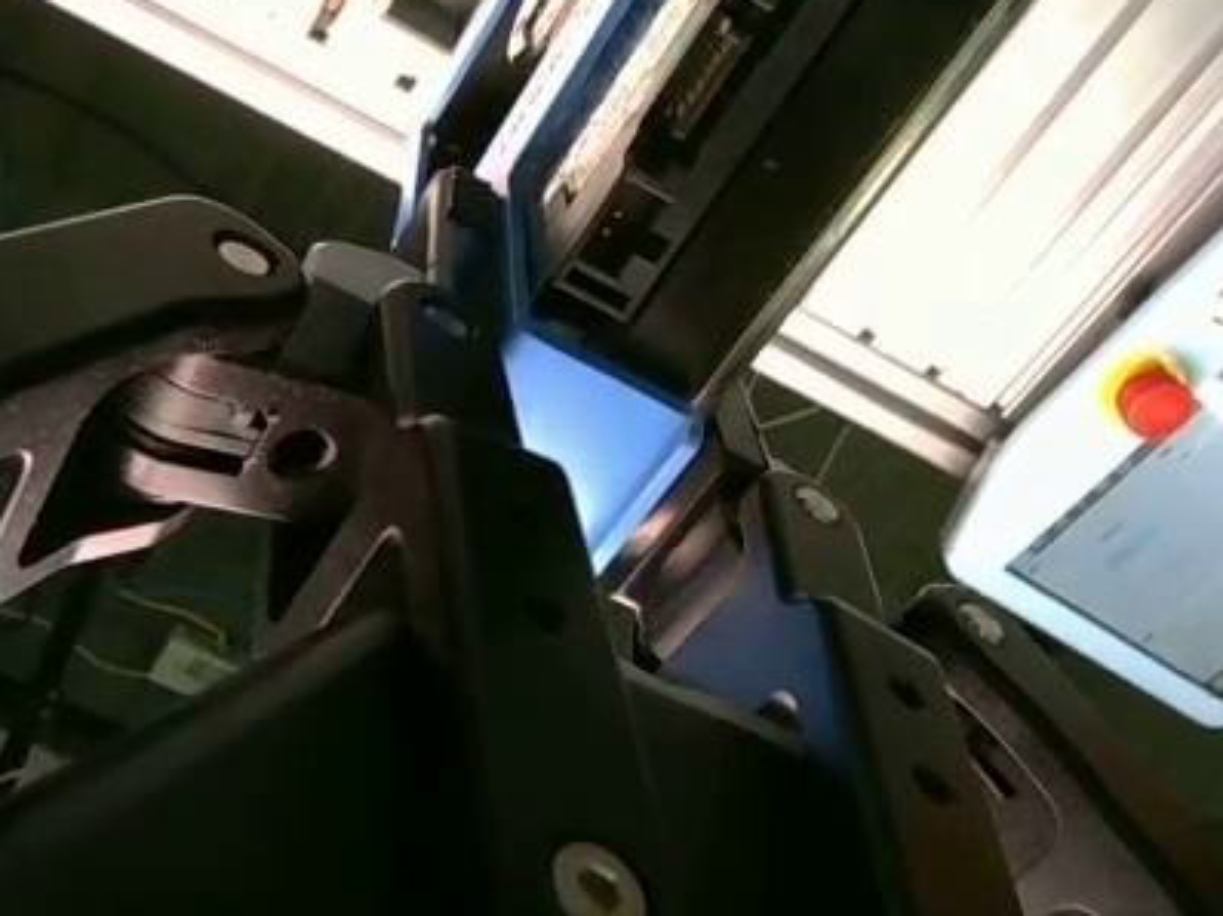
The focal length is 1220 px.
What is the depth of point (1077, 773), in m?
0.108
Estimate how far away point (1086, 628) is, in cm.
60.5
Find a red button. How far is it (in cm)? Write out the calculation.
Pixel: (1153, 401)
Endpoints: (1128, 377), (1180, 429)
Apparent size = sqrt((1180 - 1128)**2 + (429 - 377)**2) = 74 px
Real size ~ 3.1 cm
Distance from the camera = focal length * real size / apparent size = 1220 * 3.1 / 74 = 51.1 cm
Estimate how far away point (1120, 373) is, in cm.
53.1
